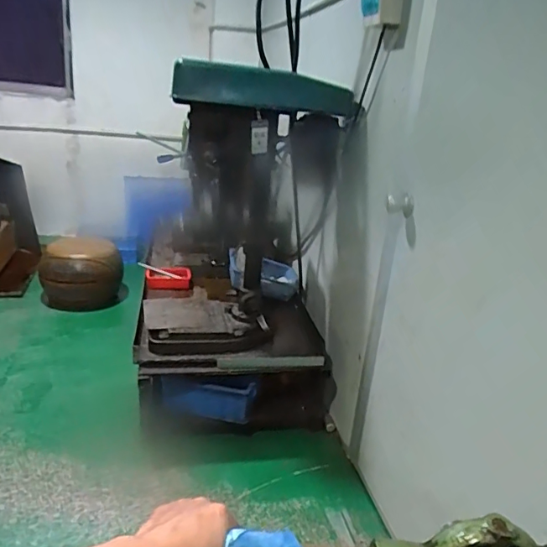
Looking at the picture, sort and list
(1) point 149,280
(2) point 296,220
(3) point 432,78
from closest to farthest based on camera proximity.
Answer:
(3) point 432,78 < (2) point 296,220 < (1) point 149,280

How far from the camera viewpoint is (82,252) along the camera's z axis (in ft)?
8.849

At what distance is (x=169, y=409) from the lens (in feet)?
6.280

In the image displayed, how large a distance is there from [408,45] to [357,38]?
0.778 meters

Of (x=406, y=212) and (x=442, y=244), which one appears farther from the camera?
(x=442, y=244)

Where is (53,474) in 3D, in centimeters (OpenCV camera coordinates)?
(-74.3, 67.8, 168.9)

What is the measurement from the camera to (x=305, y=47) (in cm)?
202.3

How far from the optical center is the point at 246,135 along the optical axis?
1.782 m

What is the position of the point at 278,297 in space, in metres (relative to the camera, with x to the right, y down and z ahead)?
(0.021, 0.109, 2.290)

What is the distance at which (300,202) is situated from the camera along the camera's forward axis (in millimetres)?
2058

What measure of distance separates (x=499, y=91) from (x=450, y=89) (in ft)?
0.617

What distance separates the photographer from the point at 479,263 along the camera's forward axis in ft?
5.422

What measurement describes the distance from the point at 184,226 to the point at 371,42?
125.9 centimetres

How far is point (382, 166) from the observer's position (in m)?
1.633

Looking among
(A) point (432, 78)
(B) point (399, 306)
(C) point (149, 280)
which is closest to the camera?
(A) point (432, 78)

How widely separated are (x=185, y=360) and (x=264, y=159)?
2.733 feet

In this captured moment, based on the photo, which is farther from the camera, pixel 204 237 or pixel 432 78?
pixel 204 237

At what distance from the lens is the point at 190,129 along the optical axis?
1.681 m

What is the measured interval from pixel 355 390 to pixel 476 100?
107.9 cm

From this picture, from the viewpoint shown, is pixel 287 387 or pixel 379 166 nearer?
pixel 379 166

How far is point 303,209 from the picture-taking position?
2105mm

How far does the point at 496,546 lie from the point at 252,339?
1.519 metres

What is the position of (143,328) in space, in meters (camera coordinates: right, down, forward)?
(-0.483, 0.205, 1.864)
